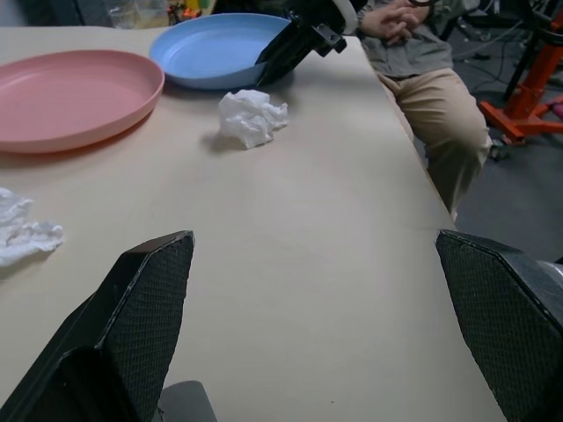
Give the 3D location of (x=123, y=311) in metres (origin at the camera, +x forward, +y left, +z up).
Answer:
(0.062, 0.028, -0.018)

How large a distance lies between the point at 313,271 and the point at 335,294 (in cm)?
2.0

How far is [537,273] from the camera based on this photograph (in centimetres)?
6.8

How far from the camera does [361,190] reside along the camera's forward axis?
268 millimetres

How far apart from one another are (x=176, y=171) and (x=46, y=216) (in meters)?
0.10

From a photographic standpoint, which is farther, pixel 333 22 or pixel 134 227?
pixel 333 22

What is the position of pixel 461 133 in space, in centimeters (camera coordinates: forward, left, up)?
(86.1, -45.7, 20.4)

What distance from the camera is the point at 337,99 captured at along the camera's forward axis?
14.67 inches

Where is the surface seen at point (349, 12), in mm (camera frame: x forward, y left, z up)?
(329, -68, 194)

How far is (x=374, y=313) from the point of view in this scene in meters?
0.19

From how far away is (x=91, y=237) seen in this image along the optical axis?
227mm

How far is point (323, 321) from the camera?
0.19 metres

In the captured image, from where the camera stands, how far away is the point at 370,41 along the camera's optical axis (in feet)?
3.15

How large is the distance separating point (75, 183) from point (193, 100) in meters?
0.15

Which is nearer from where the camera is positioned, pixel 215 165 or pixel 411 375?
pixel 411 375

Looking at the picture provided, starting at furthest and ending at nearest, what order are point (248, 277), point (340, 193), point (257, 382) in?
point (340, 193), point (248, 277), point (257, 382)

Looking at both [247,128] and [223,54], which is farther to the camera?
[223,54]

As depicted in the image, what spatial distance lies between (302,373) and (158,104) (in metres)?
0.30

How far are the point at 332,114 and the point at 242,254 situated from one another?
7.76 inches

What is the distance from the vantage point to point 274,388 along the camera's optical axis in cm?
16.2

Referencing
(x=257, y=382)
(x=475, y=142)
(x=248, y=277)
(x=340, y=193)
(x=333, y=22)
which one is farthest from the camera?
(x=475, y=142)

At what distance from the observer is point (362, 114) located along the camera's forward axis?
1.159 feet
